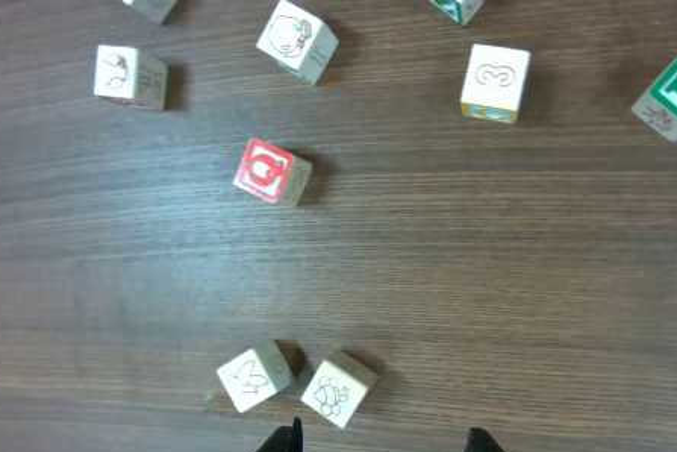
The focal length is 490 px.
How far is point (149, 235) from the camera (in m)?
0.331
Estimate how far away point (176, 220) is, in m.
0.326
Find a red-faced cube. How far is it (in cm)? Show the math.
Pixel: (273, 175)
Endpoints: (242, 160), (303, 188)
Span in the image = sqrt((303 - 242)^2 + (188 - 160)^2) = 67 px
True span ≈ 3.8 cm
Distance from the camera = focal length * true span / span in the image = 490 * 3.8 / 67 = 27.8 cm
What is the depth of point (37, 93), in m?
0.345
